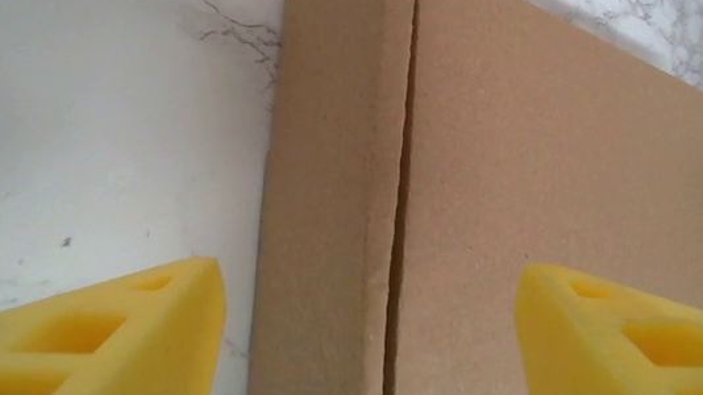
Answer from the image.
1. how much sideways and how much vertical for the gripper to target the cardboard @ [464, 138]
23 millimetres to the right, 5 millimetres up.
2. would 29 millimetres of forward travel leave the gripper short of the cardboard @ [464, 138]
Write 1 for yes and 0 for no.
1
